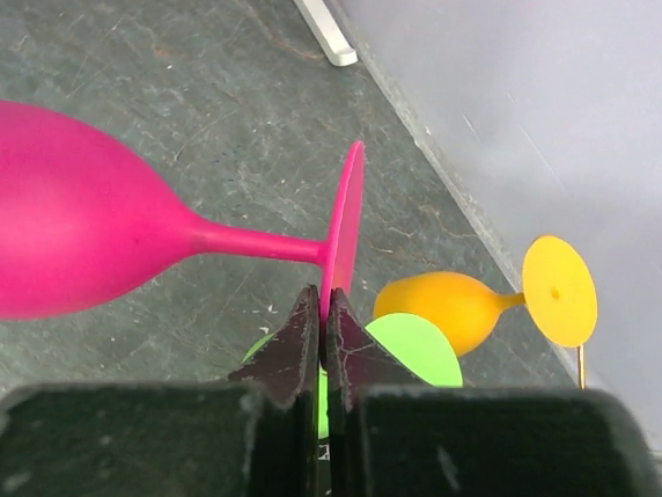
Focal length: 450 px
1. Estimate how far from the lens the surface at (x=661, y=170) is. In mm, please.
Around 463 mm.
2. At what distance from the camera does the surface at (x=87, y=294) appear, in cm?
Roughly 14.9 cm from the viewpoint.
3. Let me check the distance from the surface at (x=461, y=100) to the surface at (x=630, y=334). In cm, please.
38.6 cm
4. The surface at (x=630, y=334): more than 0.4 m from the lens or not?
Yes.
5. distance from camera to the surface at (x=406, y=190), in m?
Around 0.642 m.
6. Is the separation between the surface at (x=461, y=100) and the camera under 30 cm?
No.
